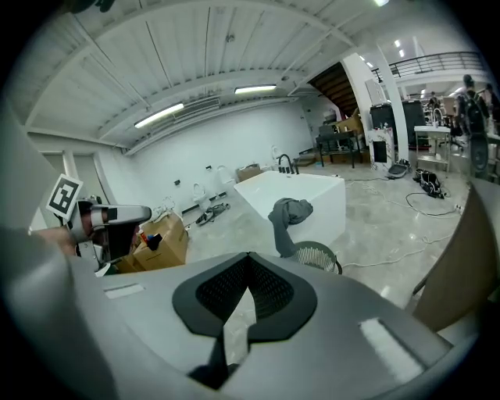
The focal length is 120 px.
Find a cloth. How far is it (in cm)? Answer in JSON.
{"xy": [289, 212], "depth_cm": 63.1}
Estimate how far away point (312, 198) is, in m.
0.743
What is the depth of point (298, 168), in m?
3.573
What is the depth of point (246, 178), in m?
3.230
